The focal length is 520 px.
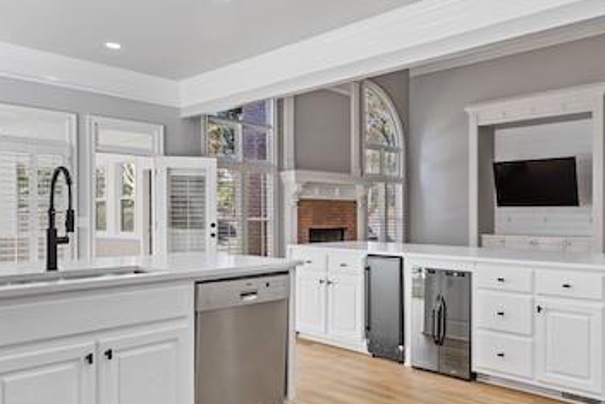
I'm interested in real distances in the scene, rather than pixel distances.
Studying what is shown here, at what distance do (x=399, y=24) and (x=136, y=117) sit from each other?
3239 millimetres

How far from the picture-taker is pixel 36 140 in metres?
5.36

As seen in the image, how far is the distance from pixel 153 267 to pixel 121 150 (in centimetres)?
347

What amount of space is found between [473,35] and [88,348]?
3.07 m

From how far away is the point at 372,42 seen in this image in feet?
14.1

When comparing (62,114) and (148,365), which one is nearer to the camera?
(148,365)

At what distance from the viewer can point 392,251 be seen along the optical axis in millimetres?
4098

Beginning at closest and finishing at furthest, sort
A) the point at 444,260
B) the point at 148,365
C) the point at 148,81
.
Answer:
the point at 148,365, the point at 444,260, the point at 148,81

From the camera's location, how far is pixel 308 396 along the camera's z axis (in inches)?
130

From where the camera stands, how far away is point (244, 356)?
9.25 ft

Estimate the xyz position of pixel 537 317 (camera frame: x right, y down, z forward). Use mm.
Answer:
(1462, 717, 3077)

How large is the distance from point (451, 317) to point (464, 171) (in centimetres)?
383

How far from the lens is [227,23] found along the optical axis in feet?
14.7

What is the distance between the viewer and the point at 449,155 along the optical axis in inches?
284

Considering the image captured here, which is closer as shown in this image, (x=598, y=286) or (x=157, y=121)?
(x=598, y=286)

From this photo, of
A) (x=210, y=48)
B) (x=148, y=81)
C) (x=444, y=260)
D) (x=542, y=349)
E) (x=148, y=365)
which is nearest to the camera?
(x=148, y=365)

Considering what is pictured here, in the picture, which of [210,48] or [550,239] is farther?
[550,239]

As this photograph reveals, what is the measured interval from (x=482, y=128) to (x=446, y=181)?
36.2 inches

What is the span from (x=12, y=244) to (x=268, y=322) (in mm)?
3338

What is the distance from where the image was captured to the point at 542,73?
19.9ft

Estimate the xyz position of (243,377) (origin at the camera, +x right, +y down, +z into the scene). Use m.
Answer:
(-0.30, 0.93, 2.80)

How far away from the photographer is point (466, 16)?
3.65 metres

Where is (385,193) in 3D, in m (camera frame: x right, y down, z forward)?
(1.28, -0.12, 7.77)
